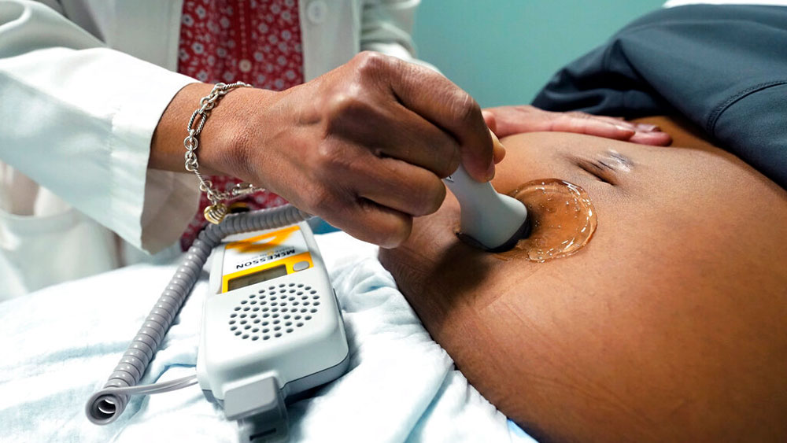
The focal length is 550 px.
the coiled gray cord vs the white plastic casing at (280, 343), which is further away The coiled gray cord.
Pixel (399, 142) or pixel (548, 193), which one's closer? Pixel (399, 142) is closer.
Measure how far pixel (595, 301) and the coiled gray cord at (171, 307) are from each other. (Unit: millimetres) Close to 243 mm.
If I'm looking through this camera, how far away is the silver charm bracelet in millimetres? 322 mm or so.
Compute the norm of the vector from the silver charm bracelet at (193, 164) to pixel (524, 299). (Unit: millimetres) Looks like 203 mm.
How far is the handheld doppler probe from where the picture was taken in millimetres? Roughly 295 mm.
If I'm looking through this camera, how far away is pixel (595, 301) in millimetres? Maybe 257 mm.
